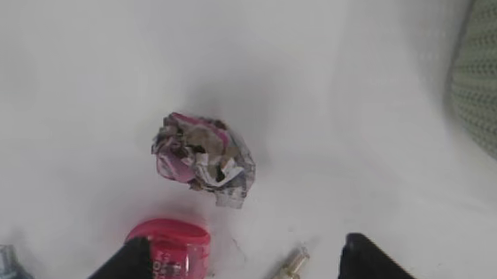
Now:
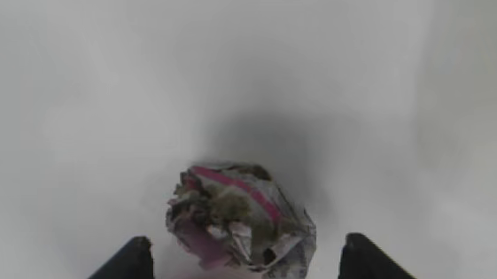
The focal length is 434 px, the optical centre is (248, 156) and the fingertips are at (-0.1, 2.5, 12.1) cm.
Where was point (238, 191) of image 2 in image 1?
[203, 126]
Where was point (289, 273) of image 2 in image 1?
[234, 193]
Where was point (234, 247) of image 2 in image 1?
[197, 175]
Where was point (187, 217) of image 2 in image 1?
[167, 145]
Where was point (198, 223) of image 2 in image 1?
[174, 152]
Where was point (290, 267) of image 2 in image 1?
[235, 188]
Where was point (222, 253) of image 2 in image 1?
[188, 172]
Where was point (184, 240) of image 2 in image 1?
[163, 159]
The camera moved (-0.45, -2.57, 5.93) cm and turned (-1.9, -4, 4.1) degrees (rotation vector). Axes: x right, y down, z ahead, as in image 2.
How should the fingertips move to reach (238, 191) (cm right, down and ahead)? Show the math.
Match in image 1: (203, 126)
Lens distortion: small
Corrected for the turn = (203, 126) rotated by (1.9, 4, -4.1) degrees = (231, 114)
Shift in y = 114 - 191 = -77 px
Pixels from centre = 114 - 156 = -42 px
Depth = (focal length × move down - pixels from centre × move ahead) / shift = (434 × (-2.57) - (-42) × 5.93) / (-77) = (-1115.38 - (-249.06)) / (-77) = -866.32 / (-77) = 11.3 cm
Right of the camera = (x - centre x) × depth / focal length = (238 - 248) × 11.3 / 434 = -0.3 cm
Down from the camera = (y - centre y) × depth / focal length = (191 - 156) × 11.3 / 434 = 0.9 cm
From the fingertips = (right, down, depth) - fingertips = (-0.3, 0.9, 11.3) - (-0.1, 2.5, 12.1) = (-0.2, -1.6, -0.8) cm
Between the fingers? no
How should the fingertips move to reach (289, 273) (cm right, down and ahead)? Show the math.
Match in image 1: (234, 193)
Lens distortion: small
Corrected for the turn = (234, 193) rotated by (1.9, 4, -4.1) degrees = (266, 178)
Shift in y = 178 - 273 = -95 px
Pixels from centre = 178 - 156 = 22 px
Depth = (focal length × move down - pixels from centre × move ahead) / shift = (434 × (-2.57) - 22 × 5.93) / (-95) = (-1115.38 - 130.46) / (-95) = -1245.84 / (-95) = 13.1 cm
Right of the camera = (x - centre x) × depth / focal length = (289 - 248) × 13.1 / 434 = 1.2 cm
Down from the camera = (y - centre y) × depth / focal length = (273 - 156) × 13.1 / 434 = 3.5 cm
From the fingertips = (right, down, depth) - fingertips = (1.2, 3.5, 13.1) - (-0.1, 2.5, 12.1) = (1.3, 1.0, 1.0) cm
Between the fingers? maybe
